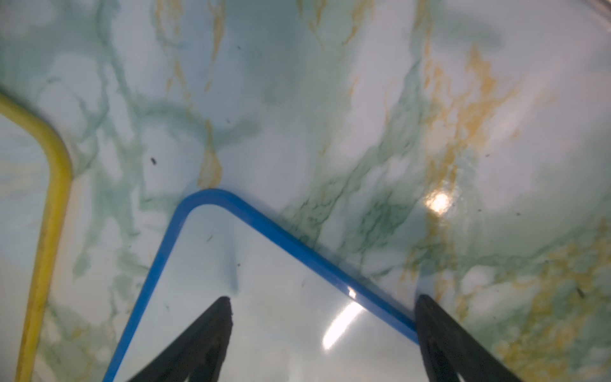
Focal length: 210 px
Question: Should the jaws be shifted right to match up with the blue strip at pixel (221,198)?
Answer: No.

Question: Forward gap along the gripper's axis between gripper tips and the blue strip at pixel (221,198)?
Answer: 19 mm.

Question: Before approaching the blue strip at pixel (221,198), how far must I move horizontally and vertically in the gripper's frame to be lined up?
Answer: Left 42 mm and up 42 mm.

